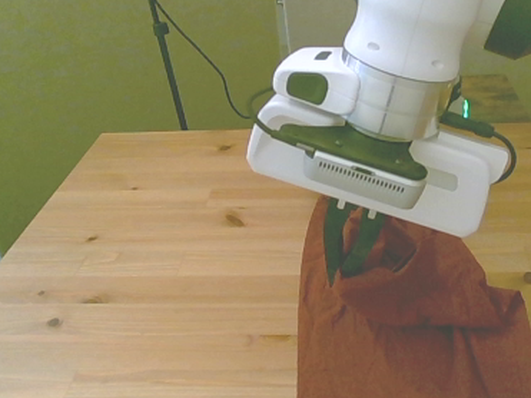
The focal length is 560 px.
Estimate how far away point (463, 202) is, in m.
0.448
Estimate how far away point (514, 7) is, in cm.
43.6
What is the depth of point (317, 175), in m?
0.464
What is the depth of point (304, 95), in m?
0.420
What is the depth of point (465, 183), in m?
0.440
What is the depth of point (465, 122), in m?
0.433
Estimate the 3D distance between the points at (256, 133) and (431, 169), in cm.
14.4
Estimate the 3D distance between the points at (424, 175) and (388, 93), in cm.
8.5
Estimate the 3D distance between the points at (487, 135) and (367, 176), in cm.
10.0
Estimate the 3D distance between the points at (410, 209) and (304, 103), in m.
0.123
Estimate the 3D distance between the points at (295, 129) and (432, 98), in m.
0.117
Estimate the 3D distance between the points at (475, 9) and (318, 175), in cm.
18.0
